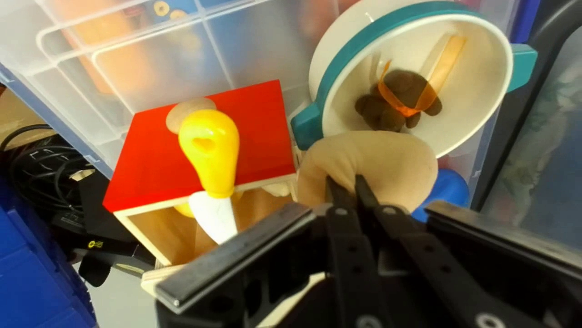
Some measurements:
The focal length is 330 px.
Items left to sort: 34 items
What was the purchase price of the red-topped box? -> The photo cannot show that.
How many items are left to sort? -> 34 items.
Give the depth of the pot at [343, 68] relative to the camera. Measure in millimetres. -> About 191 mm.
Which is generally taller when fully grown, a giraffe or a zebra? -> A fully grown giraffe is generally taller than a zebra.
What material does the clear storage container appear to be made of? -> Transparent plastic.
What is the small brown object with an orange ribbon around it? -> A small teddy bear.
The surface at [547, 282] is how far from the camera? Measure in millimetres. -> 92 mm from the camera.
